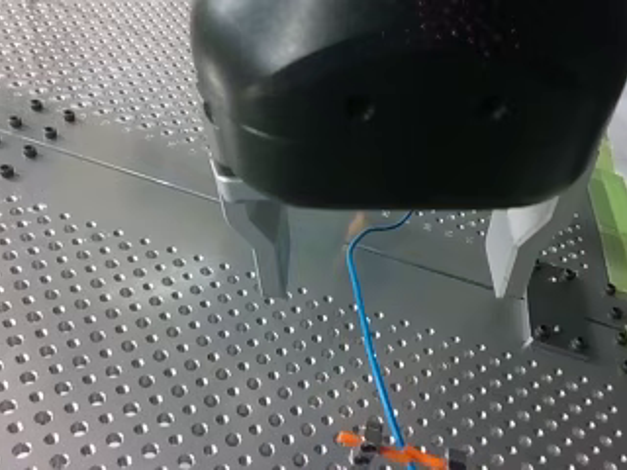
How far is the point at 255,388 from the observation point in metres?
0.373

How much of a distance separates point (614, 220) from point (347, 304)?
34.3 cm

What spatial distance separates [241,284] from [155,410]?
4.51 inches

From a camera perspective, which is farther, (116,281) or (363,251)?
(363,251)

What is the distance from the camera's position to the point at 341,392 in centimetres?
37.9

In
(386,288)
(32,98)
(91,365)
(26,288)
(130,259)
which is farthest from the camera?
(32,98)

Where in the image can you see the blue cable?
(367, 331)

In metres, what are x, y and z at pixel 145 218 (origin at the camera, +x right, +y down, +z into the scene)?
(-0.127, -0.012, 0.462)

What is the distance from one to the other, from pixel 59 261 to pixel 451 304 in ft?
0.944

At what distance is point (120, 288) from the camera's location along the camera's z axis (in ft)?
1.331

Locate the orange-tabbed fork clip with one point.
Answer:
(394,457)

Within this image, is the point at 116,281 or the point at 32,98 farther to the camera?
the point at 32,98

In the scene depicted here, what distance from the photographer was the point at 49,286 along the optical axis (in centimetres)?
39.5

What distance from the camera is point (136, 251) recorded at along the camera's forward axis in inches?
17.09

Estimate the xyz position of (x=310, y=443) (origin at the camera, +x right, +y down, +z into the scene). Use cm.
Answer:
(-0.2, 12.3, 34.8)

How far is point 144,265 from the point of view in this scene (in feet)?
1.397

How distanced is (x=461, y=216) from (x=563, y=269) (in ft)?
0.336

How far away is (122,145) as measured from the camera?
522mm

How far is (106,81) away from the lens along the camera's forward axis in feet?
1.944
